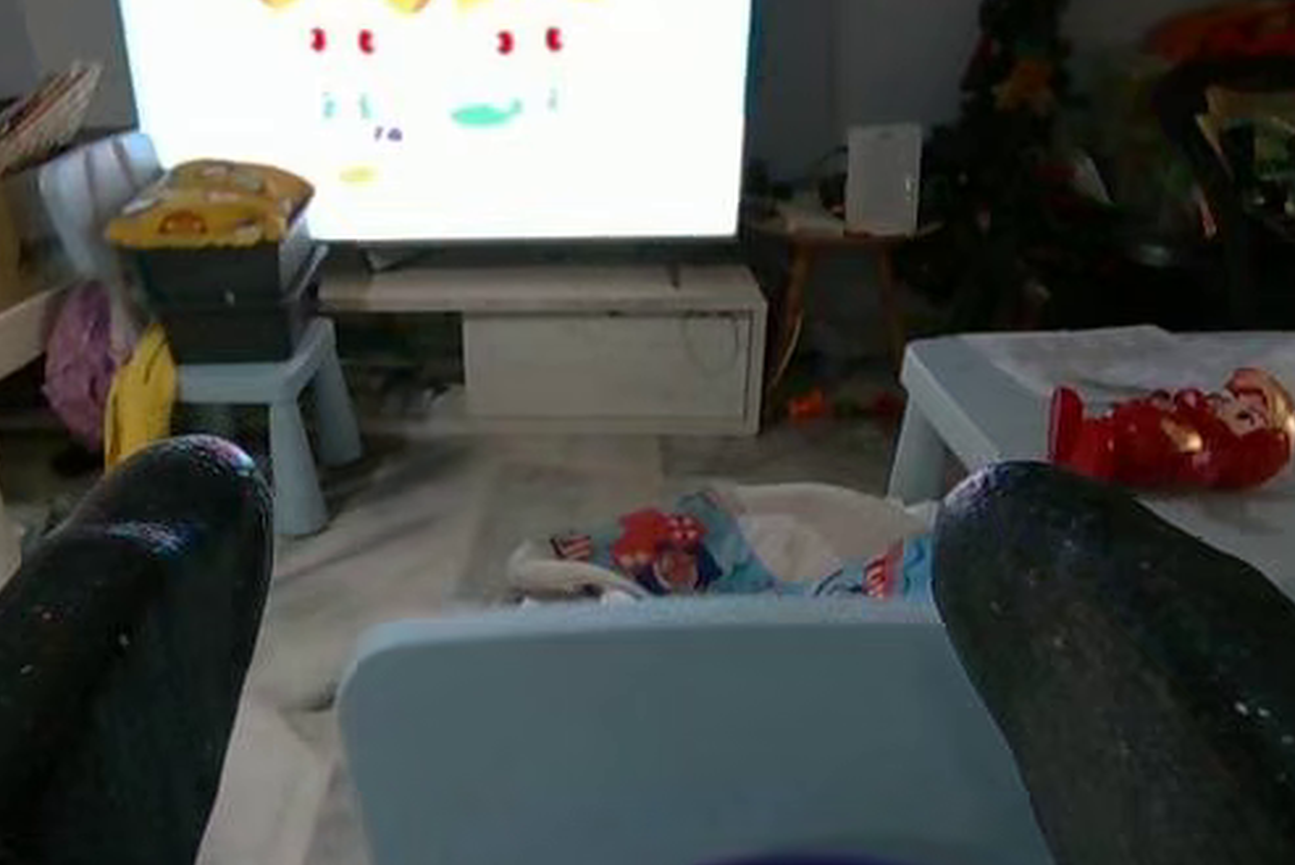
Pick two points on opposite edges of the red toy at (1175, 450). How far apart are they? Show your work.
True size ~ 8.5 cm
Edge pixels: (1175, 393), (1175, 487)
Size in pixels = 487 - 393 = 94 px
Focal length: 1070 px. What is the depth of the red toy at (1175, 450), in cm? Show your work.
Depth = focal length * true size / size in pixels = 1070 * 8.5 / 94 = 96.8 cm
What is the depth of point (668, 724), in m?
0.50
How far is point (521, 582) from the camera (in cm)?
128.5
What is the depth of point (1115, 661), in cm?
7.4
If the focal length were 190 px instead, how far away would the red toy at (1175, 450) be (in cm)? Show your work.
Depth = focal length * true size / size in pixels = 190 * 8.5 / 94 = 17.2 cm
